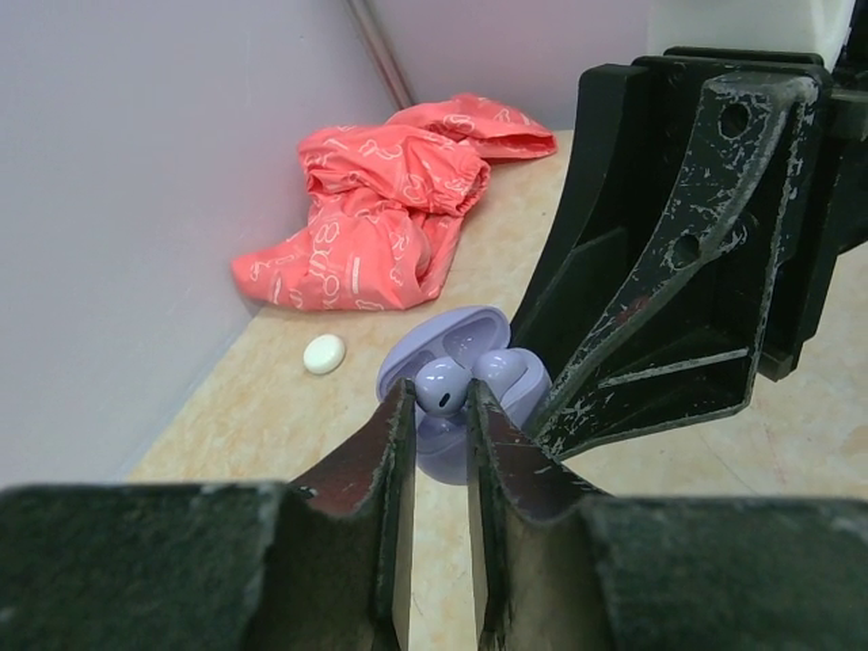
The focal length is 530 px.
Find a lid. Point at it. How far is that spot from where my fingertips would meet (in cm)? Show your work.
Where the fingertips would meet: at (444, 394), depth ~ 14.9 cm
Lid: at (463, 332), depth ~ 16.5 cm
Ahead = object depth - fingertip depth = 16.5 - 14.9 = 1.6 cm
Right of the fingertips ~ 0.6 cm
Down from the fingertips ~ -1.7 cm
Distance = sqrt(ahead**2 + right**2 + down**2) = sqrt(1.6**2 + 0.6**2 + (-1.7)**2) = 2.4 cm
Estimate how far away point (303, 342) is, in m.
0.64
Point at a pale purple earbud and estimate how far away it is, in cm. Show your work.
Position in the image: (441, 380)
Edges: (433, 415), (448, 356)
Size in the image = sqrt((448 - 433)**2 + (415 - 356)**2) = 61 px
Physical size ~ 1.6 cm
Distance from the camera = focal length * physical size / size in the image = 530 * 1.6 / 61 = 13.9 cm
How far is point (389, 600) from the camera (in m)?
0.07
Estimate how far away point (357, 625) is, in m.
0.06
